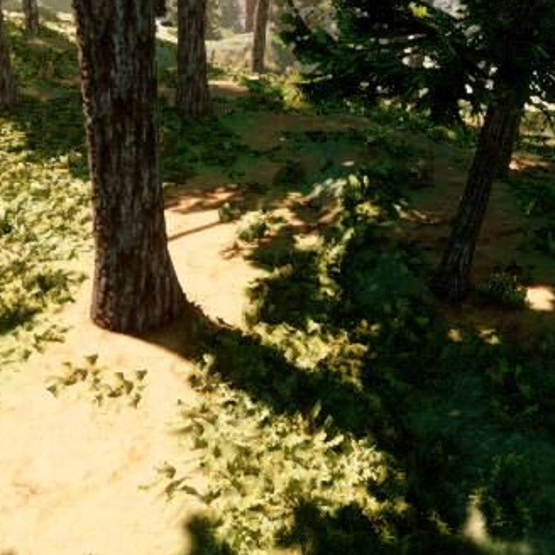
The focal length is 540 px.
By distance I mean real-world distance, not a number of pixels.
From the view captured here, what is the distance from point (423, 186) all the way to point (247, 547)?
32.6 feet

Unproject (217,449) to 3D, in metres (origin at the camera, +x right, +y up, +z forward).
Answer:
(-0.65, -1.89, 6.26)

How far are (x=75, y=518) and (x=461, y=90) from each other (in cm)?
549

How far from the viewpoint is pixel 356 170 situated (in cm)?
1289

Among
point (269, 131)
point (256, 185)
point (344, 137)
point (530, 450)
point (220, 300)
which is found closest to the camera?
point (530, 450)

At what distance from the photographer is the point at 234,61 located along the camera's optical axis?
42.4 metres

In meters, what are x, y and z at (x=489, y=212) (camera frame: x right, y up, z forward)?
(4.81, 1.50, 11.94)

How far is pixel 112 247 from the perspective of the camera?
7.61 metres

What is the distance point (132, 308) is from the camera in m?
8.02

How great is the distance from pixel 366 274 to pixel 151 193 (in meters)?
3.95

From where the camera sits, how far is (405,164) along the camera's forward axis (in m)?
14.2

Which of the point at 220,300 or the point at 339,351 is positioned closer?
the point at 339,351

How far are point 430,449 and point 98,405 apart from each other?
159 inches

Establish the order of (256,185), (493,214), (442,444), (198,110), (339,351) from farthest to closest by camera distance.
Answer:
(198,110) → (256,185) → (493,214) → (339,351) → (442,444)

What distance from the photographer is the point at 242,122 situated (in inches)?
703

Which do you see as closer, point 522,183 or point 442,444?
point 442,444

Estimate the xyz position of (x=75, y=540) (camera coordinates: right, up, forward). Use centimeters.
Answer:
(-189, -245, 540)

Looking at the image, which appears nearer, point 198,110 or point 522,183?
point 522,183

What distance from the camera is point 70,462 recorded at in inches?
245

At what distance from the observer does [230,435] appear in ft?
21.1

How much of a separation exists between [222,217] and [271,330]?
4.03 meters

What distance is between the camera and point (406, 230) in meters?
10.7

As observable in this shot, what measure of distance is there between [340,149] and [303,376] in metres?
8.40
